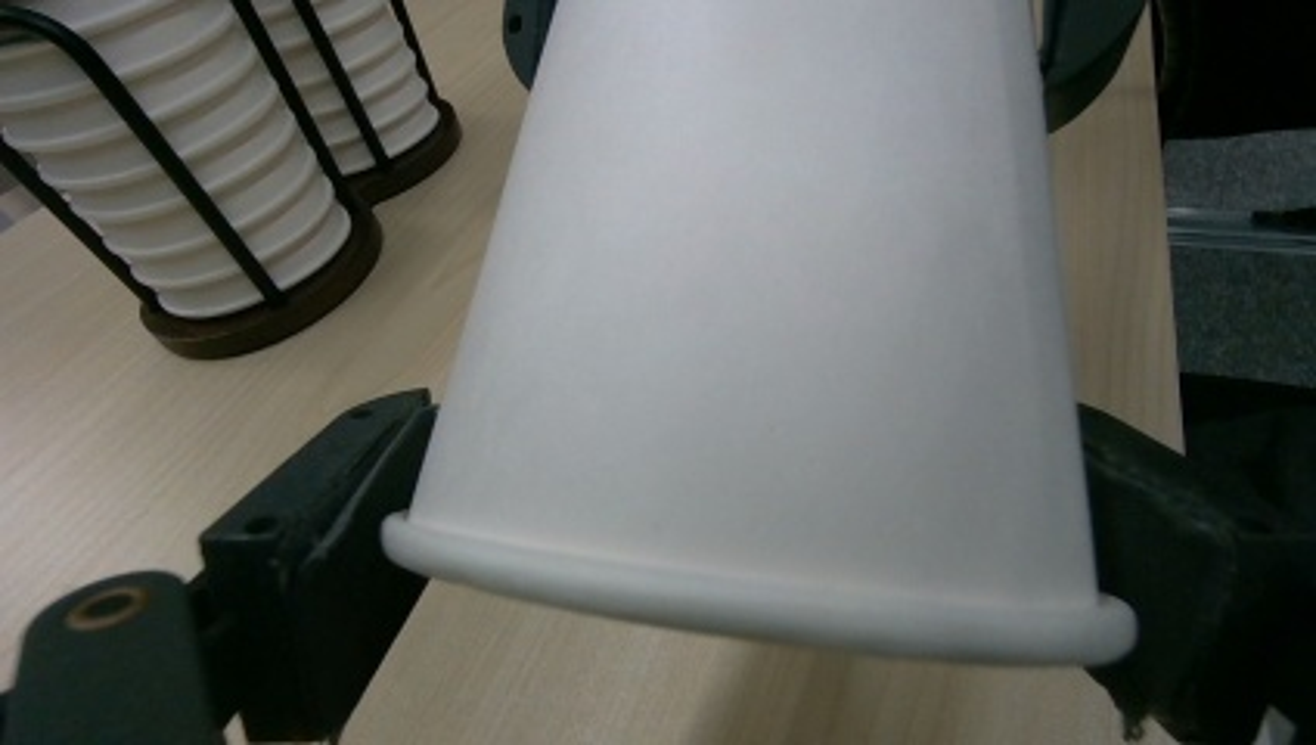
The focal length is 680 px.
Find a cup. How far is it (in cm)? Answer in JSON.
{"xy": [777, 311], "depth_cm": 6.0}
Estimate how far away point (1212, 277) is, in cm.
96.9
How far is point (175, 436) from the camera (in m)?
0.24
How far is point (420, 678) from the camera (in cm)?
16.8
